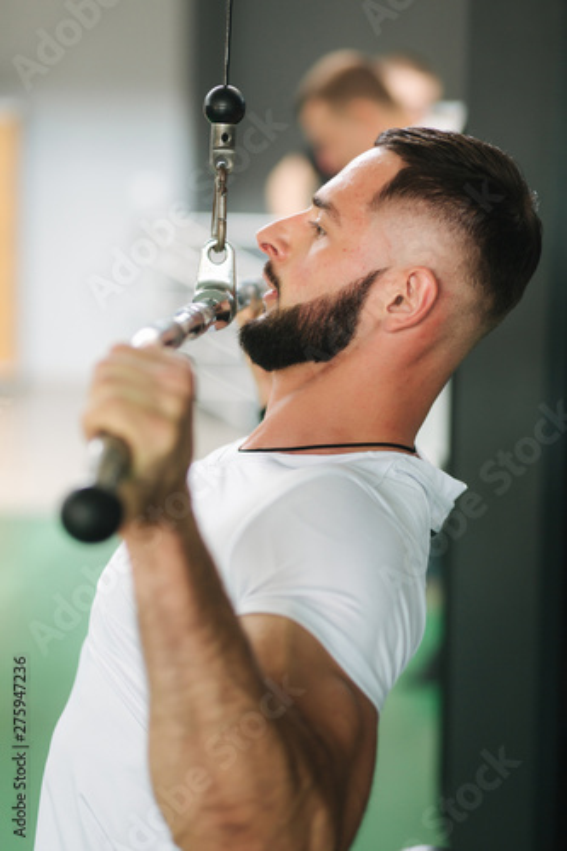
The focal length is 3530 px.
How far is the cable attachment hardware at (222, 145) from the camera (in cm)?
275.9
